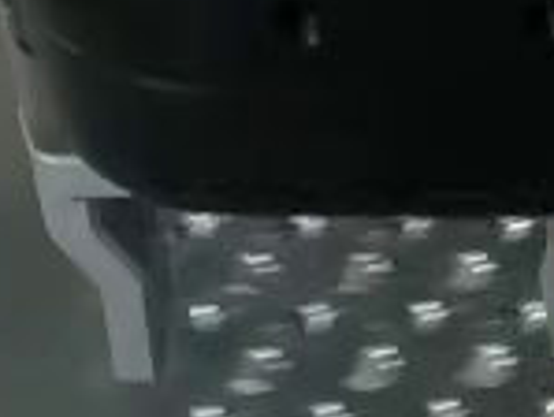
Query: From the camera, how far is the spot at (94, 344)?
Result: ~18.7 cm
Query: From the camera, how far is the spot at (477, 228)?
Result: ~21.2 cm
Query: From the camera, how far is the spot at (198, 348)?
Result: ~18.9 cm
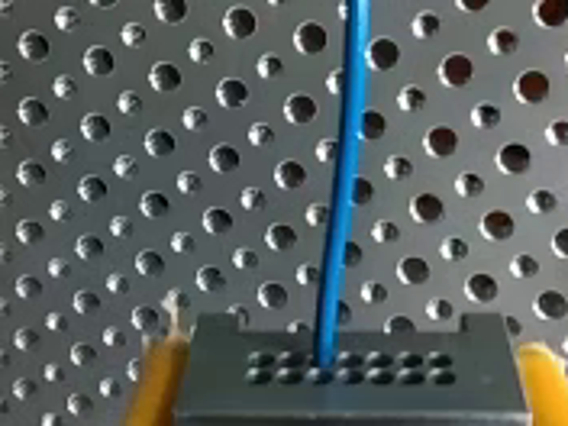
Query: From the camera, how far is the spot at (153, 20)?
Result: ~27.3 cm
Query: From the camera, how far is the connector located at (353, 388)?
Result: ~11.5 cm
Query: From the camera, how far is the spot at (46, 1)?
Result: ~28.0 cm
